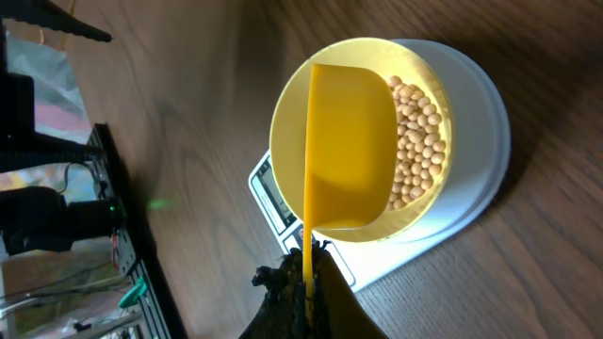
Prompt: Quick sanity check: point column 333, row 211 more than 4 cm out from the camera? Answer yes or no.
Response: yes

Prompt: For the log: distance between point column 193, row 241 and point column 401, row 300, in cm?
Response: about 28.7 cm

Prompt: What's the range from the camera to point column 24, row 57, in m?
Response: about 0.769 m

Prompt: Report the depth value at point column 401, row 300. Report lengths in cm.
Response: about 24.3 cm

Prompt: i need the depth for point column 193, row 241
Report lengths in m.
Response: about 0.419 m

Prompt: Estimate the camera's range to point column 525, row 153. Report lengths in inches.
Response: about 7.6 in

